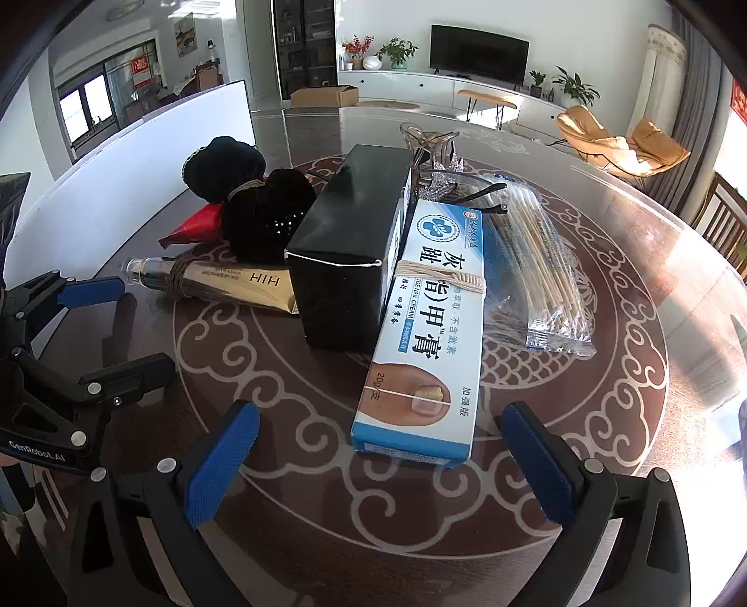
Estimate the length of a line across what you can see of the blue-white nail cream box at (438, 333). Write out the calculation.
Real size ~ 3.9 cm
Endpoints: (382, 324), (481, 341)
Apparent size = sqrt((481 - 382)**2 + (341 - 324)**2) = 100 px
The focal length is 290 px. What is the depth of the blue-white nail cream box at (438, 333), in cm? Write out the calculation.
Distance from the camera = focal length * real size / apparent size = 290 * 3.9 / 100 = 11.3 cm
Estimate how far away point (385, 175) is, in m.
0.119
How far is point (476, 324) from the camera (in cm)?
11.0
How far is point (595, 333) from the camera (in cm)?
13.3
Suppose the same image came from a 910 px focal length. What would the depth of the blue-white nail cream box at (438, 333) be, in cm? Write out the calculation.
Distance from the camera = focal length * real size / apparent size = 910 * 3.9 / 100 = 35.5 cm
